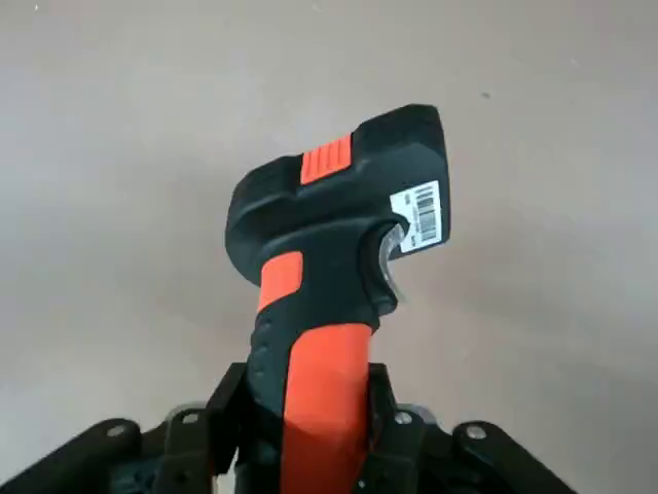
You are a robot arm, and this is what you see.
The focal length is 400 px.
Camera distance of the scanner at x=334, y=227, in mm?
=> 149 mm
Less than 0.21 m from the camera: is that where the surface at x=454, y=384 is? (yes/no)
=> No
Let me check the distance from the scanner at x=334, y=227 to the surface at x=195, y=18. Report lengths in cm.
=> 35.9 cm
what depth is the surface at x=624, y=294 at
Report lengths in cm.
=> 30.9 cm
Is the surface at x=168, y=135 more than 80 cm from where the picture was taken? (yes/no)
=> No
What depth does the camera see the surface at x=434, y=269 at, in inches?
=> 13.8 in
